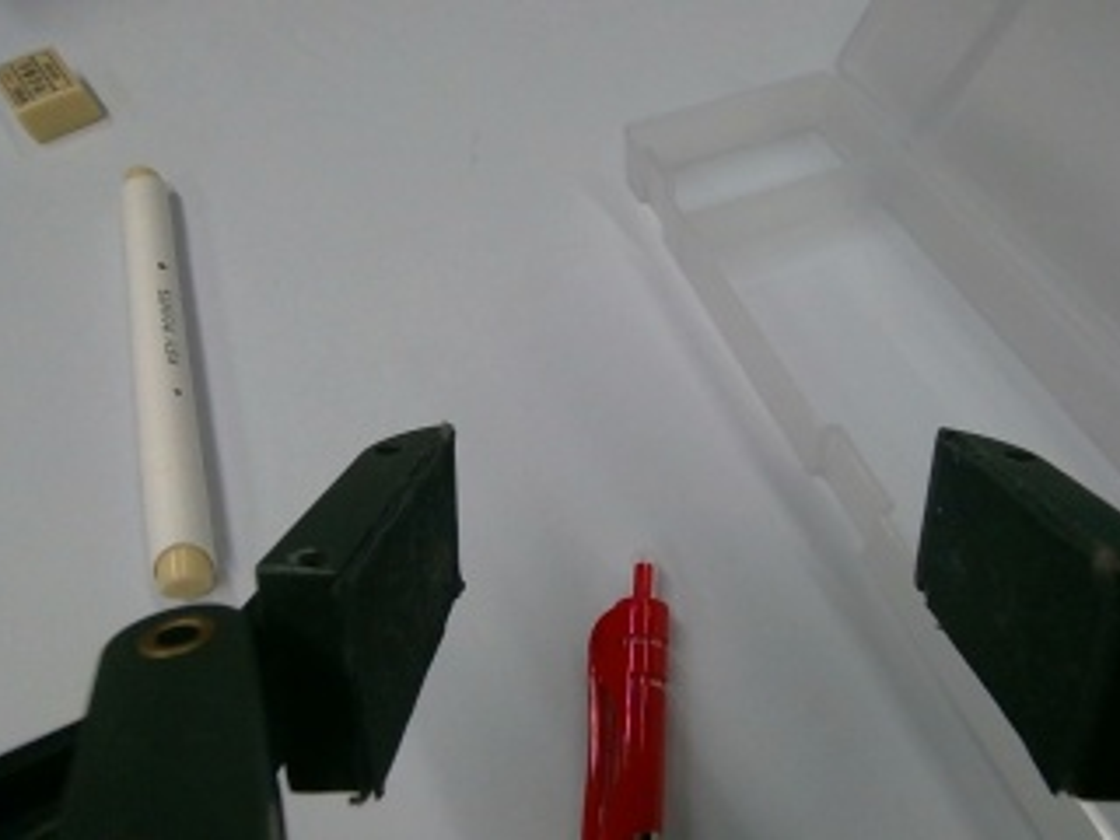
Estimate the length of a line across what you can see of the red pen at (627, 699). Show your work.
Physical size ~ 1.5 cm
Edge pixels: (590, 699), (667, 701)
Apparent size = sqrt((667 - 590)**2 + (701 - 699)**2) = 77 px
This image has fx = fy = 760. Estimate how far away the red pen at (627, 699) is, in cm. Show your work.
Depth = focal length * physical size / apparent size = 760 * 1.5 / 77 = 14.8 cm
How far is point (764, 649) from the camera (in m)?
0.160
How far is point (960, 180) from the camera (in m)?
0.237
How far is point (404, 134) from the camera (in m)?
0.257
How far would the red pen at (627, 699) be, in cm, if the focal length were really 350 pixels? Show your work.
Depth = focal length * physical size / apparent size = 350 * 1.5 / 77 = 6.8 cm
